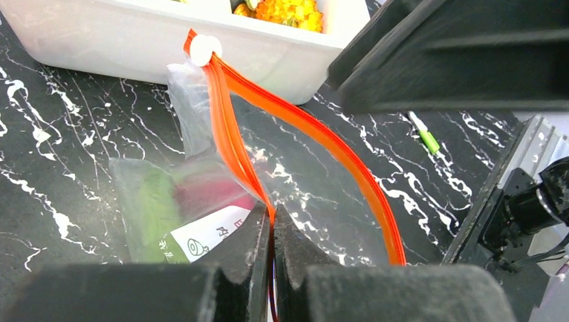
does the camera sit more than 50 cm from the spot at x=146, y=128
Nope.

The white slider near x=206, y=50 from the spot at x=397, y=84, distance? Answer in a sentence.
It comes to 9.9 cm.

What is the depth value of the white slider near x=206, y=50? Answer in a sentence.
It's roughly 16.7 cm from the lens.

Need to know if the tub near x=101, y=41 is further from the camera than the spot at x=494, y=101.
Yep.

The spot at x=541, y=263 — depth? Answer in a sentence.
That's 48.8 cm.

Camera distance of the spot at x=397, y=84? Tell me briefly.
About 12.1 cm.

